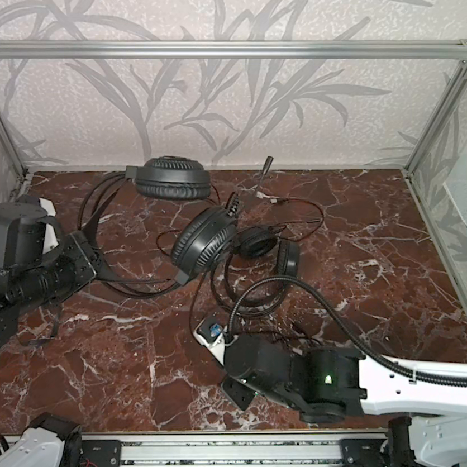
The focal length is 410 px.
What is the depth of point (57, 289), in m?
0.497
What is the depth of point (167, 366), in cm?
87.2
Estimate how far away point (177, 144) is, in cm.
121.3
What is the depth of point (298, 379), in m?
0.541
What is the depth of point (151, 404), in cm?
82.1
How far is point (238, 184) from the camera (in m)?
1.209
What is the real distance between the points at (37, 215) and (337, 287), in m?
0.774
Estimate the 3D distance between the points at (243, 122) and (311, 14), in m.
0.332
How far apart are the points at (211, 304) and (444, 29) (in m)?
0.835
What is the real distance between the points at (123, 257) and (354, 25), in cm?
78.5
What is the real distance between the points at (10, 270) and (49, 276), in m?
0.075
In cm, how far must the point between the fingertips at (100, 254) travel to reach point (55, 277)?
13.7
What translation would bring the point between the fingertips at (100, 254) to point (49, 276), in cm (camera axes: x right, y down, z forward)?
-2.6, 1.0, -14.2
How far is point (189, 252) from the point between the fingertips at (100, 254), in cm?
18.1
